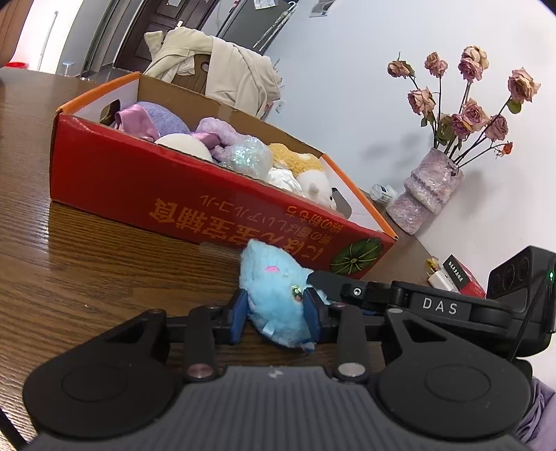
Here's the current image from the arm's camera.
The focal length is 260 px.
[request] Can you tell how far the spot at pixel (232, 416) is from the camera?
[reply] 4.3 centimeters
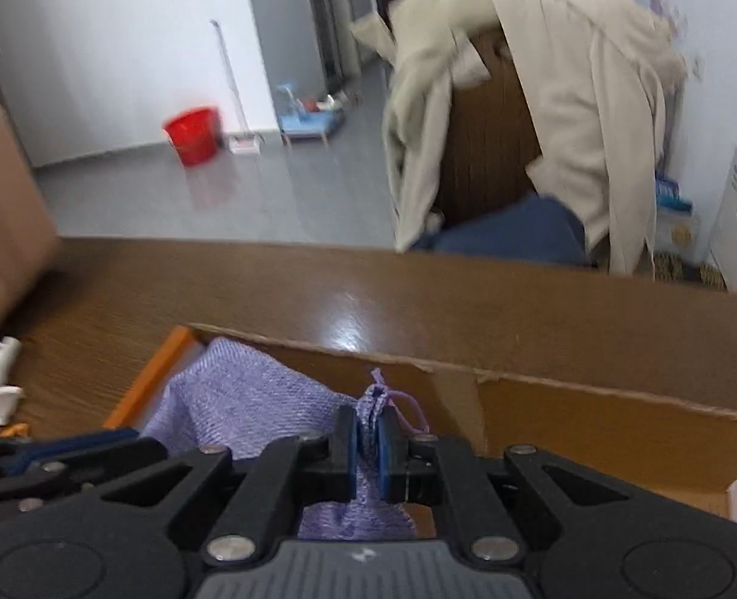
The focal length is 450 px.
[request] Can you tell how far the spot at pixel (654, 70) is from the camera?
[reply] 55.3 centimeters
